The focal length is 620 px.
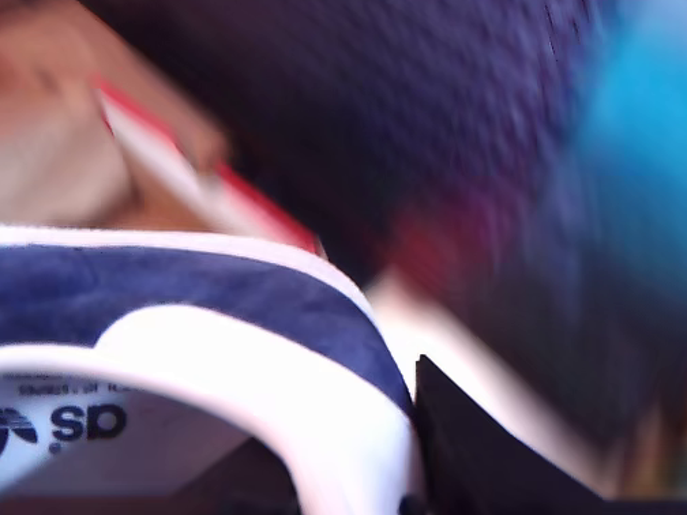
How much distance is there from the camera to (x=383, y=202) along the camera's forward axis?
0.353m

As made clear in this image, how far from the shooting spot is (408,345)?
1.544 feet

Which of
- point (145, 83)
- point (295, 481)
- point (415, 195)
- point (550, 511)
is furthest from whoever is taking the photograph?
point (145, 83)

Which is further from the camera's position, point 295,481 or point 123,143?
point 123,143

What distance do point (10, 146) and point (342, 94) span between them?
239mm

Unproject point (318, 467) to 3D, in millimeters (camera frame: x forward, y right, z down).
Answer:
(81, -3, 27)

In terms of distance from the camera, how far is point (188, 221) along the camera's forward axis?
17.80 inches

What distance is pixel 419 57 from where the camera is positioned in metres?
0.284

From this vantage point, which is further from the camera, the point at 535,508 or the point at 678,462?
the point at 678,462

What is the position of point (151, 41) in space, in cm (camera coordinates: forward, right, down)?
(44.0, -13.4, -15.2)

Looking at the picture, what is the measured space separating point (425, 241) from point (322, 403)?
0.883ft

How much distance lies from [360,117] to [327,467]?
272mm

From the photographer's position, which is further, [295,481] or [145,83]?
[145,83]

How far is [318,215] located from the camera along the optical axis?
40.1 centimetres

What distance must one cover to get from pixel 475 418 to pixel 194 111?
38.2 centimetres

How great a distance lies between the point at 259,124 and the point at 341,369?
33.3 cm

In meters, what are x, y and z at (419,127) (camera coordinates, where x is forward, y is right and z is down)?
(0.307, 0.038, -0.065)

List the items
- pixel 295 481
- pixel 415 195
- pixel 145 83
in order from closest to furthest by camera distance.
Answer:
pixel 295 481
pixel 415 195
pixel 145 83

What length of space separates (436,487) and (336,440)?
0.028 metres

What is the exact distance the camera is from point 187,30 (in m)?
0.405

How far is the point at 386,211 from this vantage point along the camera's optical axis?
35.7cm

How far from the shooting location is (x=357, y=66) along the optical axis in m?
0.315

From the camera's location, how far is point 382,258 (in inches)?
15.06
